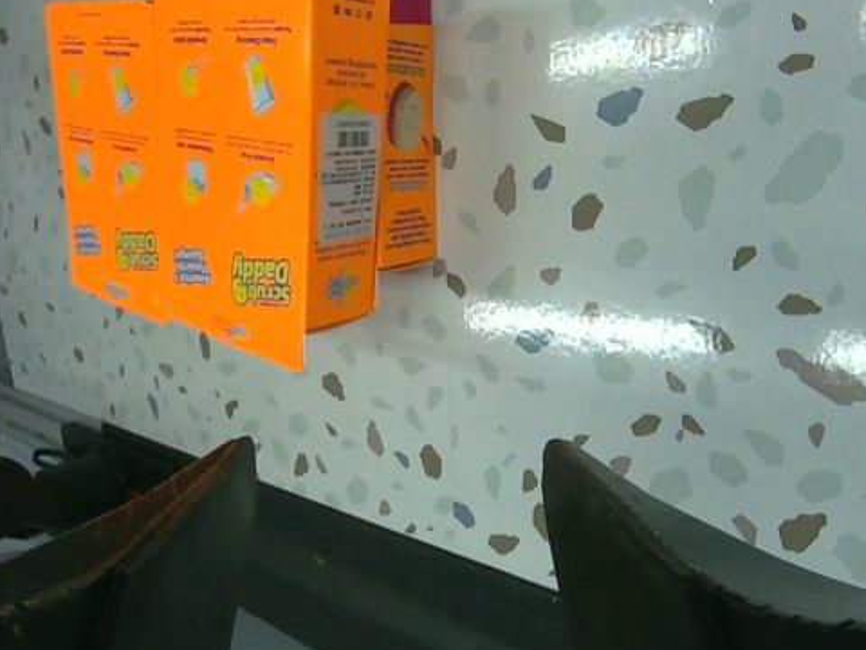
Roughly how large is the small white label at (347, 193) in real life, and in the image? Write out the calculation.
Real size ≈ 4.8 cm
Opposite edges: (346, 238), (351, 113)
Apparent size = √((351 − 346)² + (238 − 113)²) = 125 px
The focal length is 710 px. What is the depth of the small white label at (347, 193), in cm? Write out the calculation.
Depth = focal length × real size / apparent size = 710 × 4.8 / 125 = 27.3 cm
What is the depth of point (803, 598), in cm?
6.6
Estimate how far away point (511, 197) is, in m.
0.309
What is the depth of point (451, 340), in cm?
34.9
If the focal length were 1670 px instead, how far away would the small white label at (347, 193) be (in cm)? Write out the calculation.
Depth = focal length × real size / apparent size = 1670 × 4.8 / 125 = 64.1 cm
